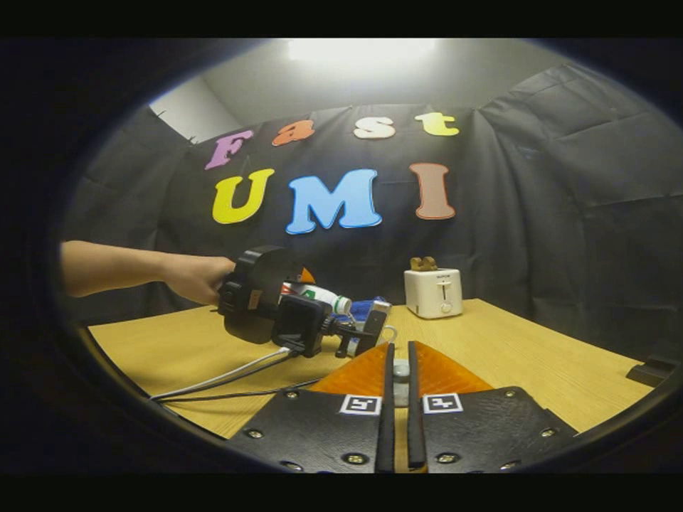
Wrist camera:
Input: Could you work out the distance between the toaster near (434, 291) and pixel (491, 332)? A rough figure will do.
Output: 200 mm
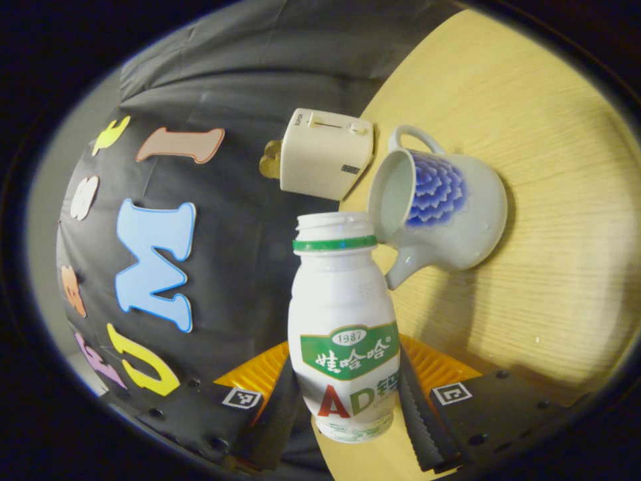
Input: Could you work out the distance between the white toaster near (324, 153) and pixel (501, 270)? A rough figure will do.
Output: 342 mm
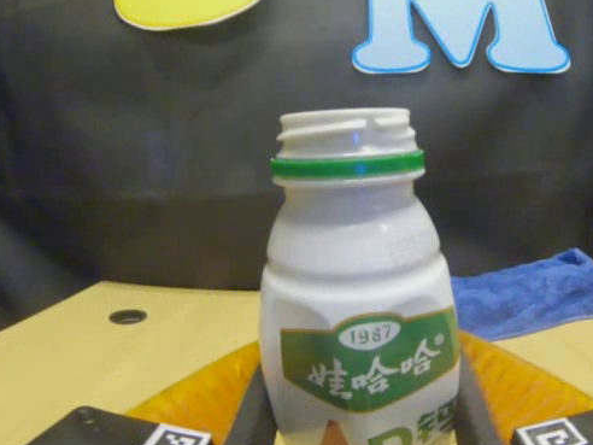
Input: Could you work out the distance between the table near (64, 352) and pixel (436, 398)? A rough figure will do.
Output: 461 mm
